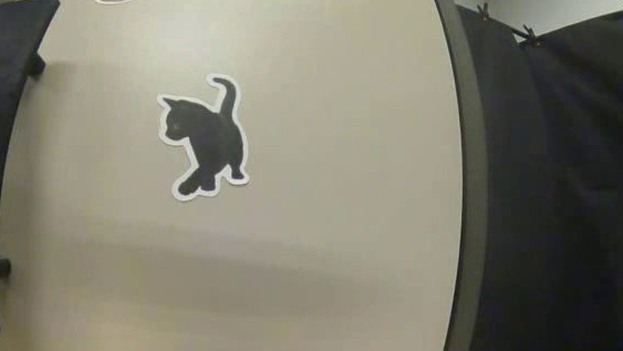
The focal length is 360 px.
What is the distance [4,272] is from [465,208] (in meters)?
0.222

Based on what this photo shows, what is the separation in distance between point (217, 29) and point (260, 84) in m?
0.041

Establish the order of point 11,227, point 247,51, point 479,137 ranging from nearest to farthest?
point 11,227 < point 247,51 < point 479,137

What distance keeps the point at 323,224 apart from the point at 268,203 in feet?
0.084

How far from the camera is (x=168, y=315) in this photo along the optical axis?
0.122m

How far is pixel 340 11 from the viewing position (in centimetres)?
17.7

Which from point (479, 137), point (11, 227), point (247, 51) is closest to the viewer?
point (11, 227)

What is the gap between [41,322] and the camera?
103 mm

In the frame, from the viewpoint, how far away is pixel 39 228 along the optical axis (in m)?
0.112

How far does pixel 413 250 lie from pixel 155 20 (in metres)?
0.175

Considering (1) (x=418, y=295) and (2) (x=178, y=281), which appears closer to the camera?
(2) (x=178, y=281)

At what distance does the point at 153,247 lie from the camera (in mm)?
126

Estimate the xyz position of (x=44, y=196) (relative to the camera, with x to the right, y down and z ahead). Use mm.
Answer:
(-110, 4, 116)

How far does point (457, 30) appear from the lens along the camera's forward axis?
20.1cm

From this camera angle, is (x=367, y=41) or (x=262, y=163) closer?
(x=262, y=163)

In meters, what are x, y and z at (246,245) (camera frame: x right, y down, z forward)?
(-0.026, 0.032, 0.137)

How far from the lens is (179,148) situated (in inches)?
5.41

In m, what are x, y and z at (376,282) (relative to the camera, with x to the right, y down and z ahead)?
(0.031, 0.053, 0.150)

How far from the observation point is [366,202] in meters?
0.155

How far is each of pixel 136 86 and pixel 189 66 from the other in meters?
0.025

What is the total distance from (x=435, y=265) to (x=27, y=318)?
192 millimetres

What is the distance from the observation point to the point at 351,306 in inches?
5.71

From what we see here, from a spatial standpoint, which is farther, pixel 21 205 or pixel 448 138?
pixel 448 138
